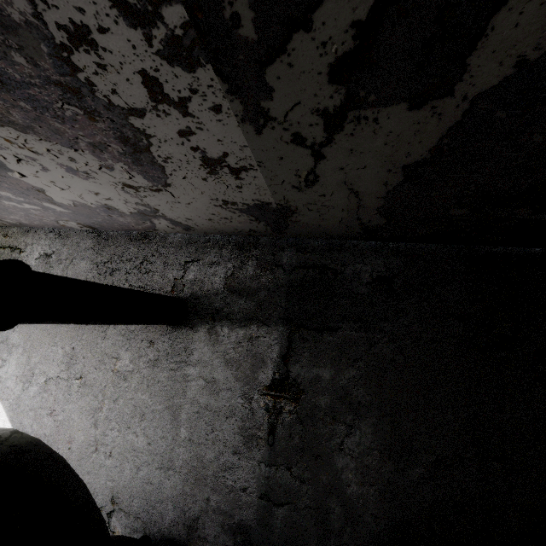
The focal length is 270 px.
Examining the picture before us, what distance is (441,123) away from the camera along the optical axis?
2.19 m

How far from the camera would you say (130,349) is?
232 inches

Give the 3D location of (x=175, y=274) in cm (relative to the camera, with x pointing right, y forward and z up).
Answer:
(-215, 602, -3)

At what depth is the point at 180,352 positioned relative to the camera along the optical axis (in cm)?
564

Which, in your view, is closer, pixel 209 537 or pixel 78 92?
pixel 78 92

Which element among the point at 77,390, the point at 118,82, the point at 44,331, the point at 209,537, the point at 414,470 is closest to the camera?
the point at 118,82

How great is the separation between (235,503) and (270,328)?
3143mm

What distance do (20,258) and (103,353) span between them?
3676 mm

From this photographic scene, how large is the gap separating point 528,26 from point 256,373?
5.26 m

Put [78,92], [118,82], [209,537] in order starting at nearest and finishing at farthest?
[118,82], [78,92], [209,537]

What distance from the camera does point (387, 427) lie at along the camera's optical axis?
4613 millimetres

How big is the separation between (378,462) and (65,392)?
6.54m

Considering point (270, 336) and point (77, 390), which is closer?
point (270, 336)

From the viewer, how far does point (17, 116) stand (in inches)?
106

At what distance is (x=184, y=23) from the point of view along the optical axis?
1649 mm

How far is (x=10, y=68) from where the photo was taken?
2.13 meters

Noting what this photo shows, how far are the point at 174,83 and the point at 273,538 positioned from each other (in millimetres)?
6558

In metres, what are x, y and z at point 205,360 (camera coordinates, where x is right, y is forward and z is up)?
(-1.37, 5.50, -1.76)

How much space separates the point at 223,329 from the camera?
554cm

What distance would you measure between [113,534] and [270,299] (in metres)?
5.41

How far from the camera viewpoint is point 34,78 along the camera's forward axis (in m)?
2.21

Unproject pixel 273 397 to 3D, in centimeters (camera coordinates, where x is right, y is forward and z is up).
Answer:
(1, 509, -232)

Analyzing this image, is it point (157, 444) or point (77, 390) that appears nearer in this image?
point (157, 444)
